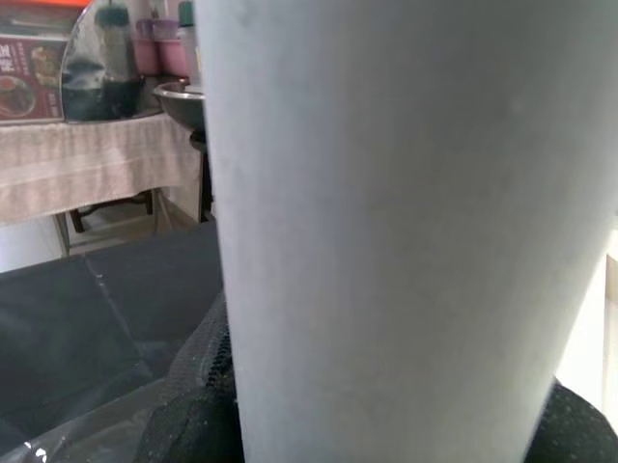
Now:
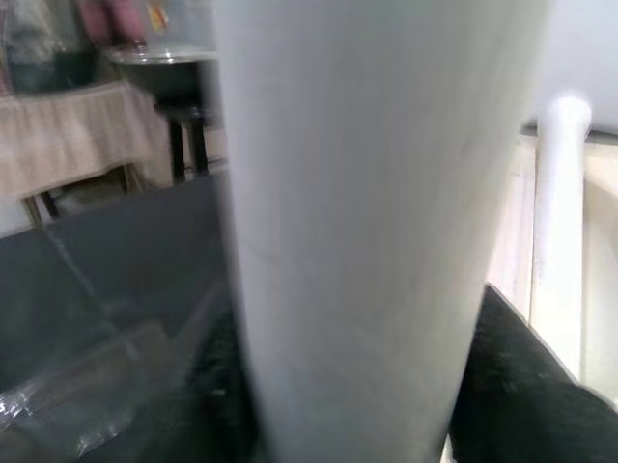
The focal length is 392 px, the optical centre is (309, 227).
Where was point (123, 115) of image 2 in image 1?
[159, 143]
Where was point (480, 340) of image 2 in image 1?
on the gripper
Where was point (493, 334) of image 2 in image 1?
on the gripper
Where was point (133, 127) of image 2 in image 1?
[168, 156]
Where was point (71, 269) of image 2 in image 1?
[109, 304]
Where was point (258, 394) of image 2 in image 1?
out of view
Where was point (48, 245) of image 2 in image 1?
[89, 276]
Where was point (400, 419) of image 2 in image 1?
out of view
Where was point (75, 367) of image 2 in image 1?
[109, 409]
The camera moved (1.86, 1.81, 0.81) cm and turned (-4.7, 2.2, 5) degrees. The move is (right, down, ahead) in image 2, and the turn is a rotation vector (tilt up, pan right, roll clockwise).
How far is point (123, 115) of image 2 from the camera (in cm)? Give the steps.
Match in image 1: (159, 143)
Lens distortion: small
Without the rotation = (159, 143) rotated by (4.7, -2.2, -5) degrees = (130, 122)
Disparity in x = 130 - 123 = 7 px, too small to triangulate
Estimated depth ≈ 106.3 cm
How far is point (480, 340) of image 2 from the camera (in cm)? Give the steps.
Match in image 1: it moves with the camera, so can't triangulate
Estimated depth ≈ 6.4 cm
